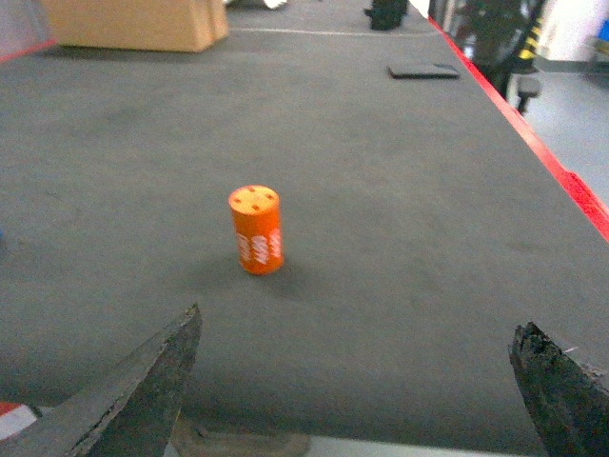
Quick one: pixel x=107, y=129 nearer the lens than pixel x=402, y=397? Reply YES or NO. NO
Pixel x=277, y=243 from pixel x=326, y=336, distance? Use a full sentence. The estimated distance from pixel x=326, y=336 to pixel x=277, y=243 is 105 mm.
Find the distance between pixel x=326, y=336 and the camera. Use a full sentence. Along the camera's viewing axis, pixel x=326, y=336 is 340 mm out.
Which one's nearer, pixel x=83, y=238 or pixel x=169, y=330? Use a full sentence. Weighing pixel x=83, y=238 against pixel x=169, y=330 for camera distance, the nearer is pixel x=169, y=330.
